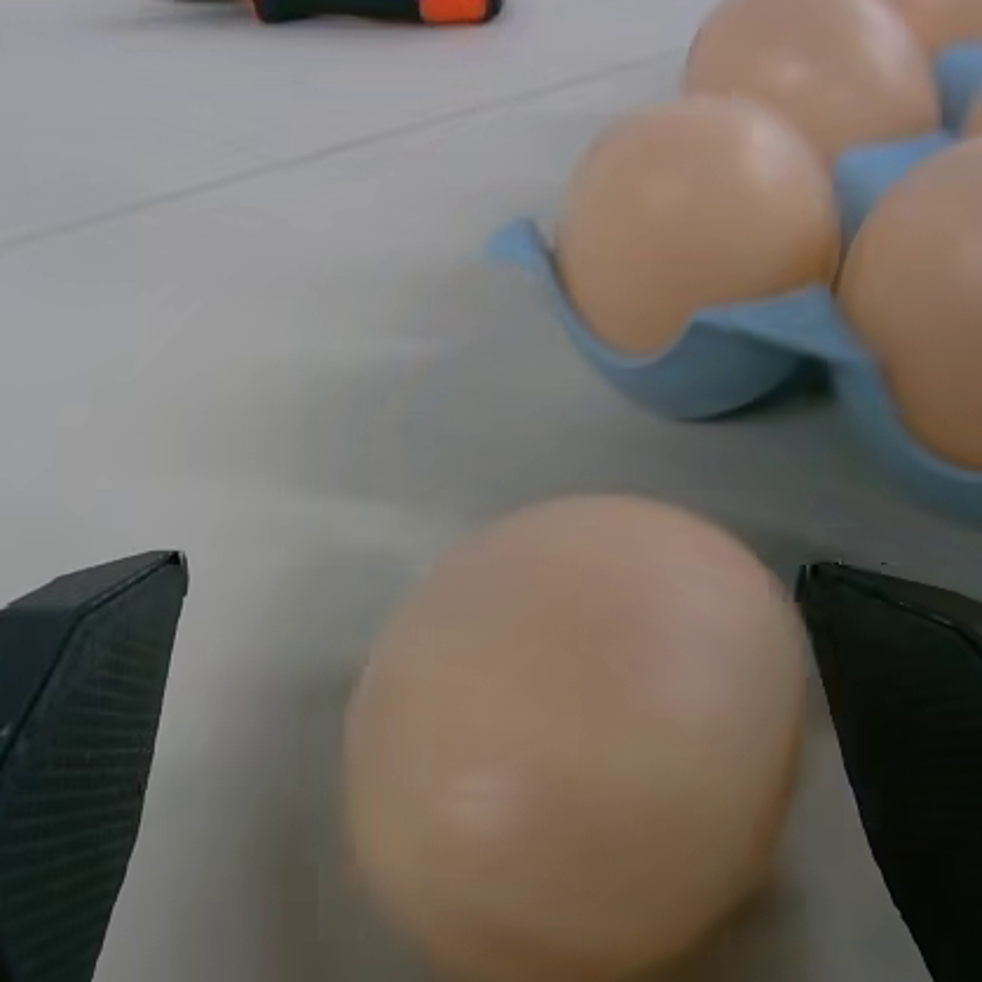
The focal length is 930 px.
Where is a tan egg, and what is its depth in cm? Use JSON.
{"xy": [575, 715], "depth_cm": 7.4}
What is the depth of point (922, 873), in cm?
7.6
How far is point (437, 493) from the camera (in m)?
0.142
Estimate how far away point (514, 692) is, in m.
0.076
